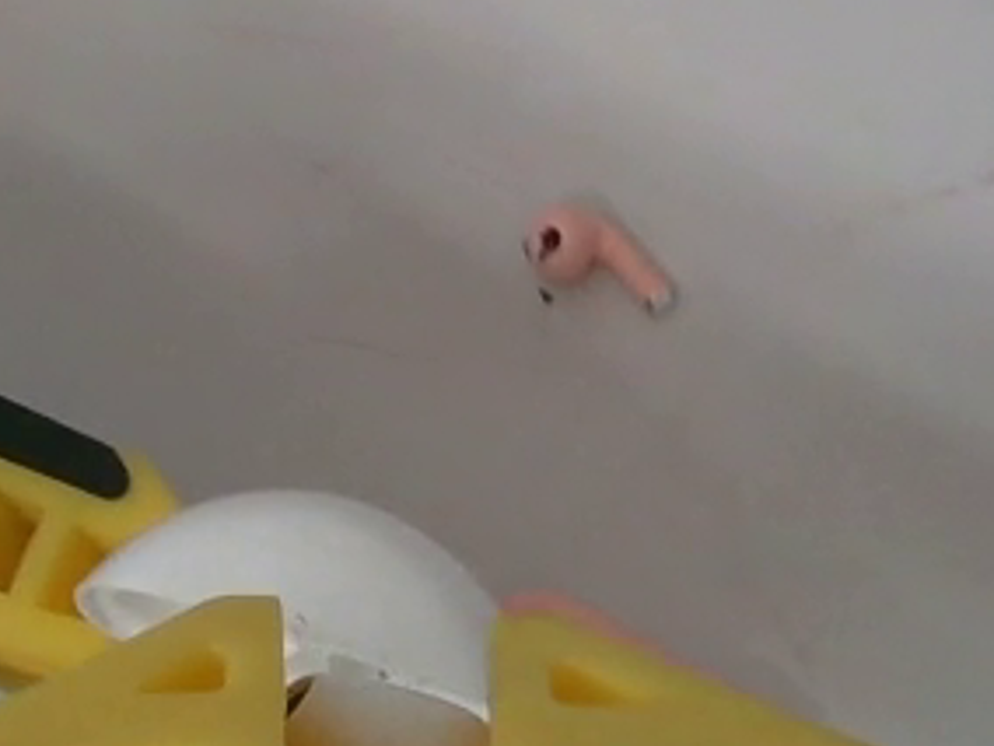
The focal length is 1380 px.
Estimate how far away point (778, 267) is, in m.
0.264
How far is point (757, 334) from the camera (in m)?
0.258
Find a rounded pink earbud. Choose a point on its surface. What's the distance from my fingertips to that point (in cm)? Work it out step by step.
Where the fingertips would meet: at (397, 682), depth: about 9.4 cm
Rounded pink earbud: at (575, 239), depth: about 26.4 cm
Forward = object depth - fingertip depth = 26.4 - 9.4 = 17.0 cm
Right of the fingertips: about 3.7 cm
Down from the fingertips: about -2.3 cm
Distance = sqrt(forward^2 + right^2 + down^2) = sqrt(17.0^2 + 3.7^2 + (-2.3)^2) = 17.5 cm
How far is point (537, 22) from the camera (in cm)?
31.9
